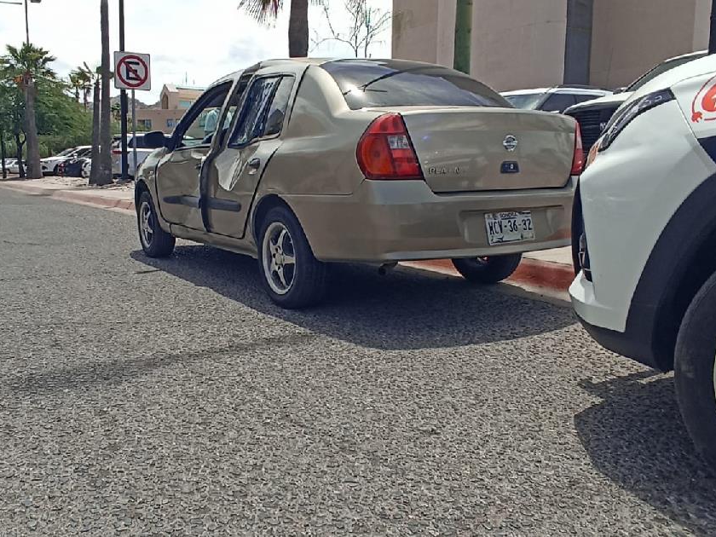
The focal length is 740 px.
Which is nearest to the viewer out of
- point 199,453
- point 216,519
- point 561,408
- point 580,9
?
point 216,519

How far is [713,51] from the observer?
18.7 feet

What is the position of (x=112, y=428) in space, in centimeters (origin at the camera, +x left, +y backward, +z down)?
(90, -265, 59)

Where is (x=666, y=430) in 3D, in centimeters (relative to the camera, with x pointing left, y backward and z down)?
(-108, -268, 57)

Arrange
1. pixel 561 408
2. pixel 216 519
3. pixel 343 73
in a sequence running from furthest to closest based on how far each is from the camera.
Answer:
pixel 343 73, pixel 561 408, pixel 216 519

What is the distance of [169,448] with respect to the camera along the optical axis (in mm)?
2482

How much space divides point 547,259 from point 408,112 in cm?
208

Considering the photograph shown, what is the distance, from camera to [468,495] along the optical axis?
2.20 m

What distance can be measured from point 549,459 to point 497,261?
9.37 ft

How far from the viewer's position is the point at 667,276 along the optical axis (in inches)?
87.8

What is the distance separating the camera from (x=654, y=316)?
228 centimetres

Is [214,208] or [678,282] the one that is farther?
[214,208]

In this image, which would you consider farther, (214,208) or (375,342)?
(214,208)

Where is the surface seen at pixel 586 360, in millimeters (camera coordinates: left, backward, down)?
(-1059, -3519, 430)

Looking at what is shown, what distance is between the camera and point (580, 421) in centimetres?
277

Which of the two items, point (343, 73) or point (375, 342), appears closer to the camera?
point (375, 342)

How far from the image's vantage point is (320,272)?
14.3ft

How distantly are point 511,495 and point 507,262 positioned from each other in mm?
3128

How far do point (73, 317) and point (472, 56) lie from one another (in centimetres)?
2108

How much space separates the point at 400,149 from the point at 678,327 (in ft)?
6.14

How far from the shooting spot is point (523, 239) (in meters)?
4.18

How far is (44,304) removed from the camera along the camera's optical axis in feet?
15.6

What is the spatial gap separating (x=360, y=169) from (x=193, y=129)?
258 centimetres
